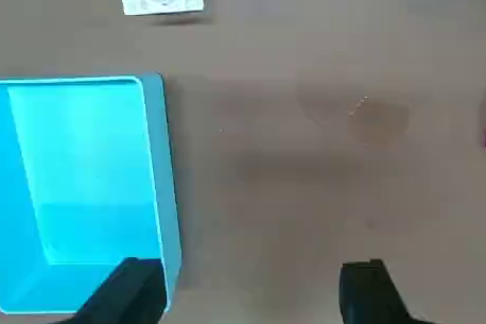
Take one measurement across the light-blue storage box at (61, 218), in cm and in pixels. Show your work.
Physical size ≈ 32.5 cm
Opposite edges: (57, 78), (64, 312)
Size in pixels = √((64 - 57)² + (312 - 78)²) = 234 px
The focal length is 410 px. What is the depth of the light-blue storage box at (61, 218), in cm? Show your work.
Depth = focal length × physical size / size in pixels = 410 × 32.5 / 234 = 56.9 cm
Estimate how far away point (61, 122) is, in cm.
58.6
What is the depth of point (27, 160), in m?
0.604
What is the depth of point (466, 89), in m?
0.556
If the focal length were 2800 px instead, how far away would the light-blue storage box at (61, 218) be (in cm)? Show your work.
Depth = focal length × physical size / size in pixels = 2800 × 32.5 / 234 = 388.9 cm
